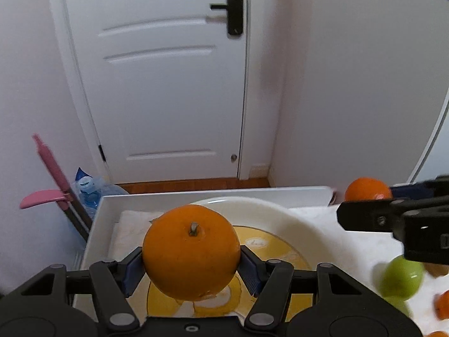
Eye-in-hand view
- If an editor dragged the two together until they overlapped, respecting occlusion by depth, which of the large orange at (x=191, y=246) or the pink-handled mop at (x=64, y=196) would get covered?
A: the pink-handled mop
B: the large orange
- A: the pink-handled mop
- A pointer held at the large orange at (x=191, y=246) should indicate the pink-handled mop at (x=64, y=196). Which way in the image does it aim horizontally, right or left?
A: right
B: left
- B: left
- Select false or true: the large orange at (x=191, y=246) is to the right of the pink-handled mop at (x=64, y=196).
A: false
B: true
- B: true
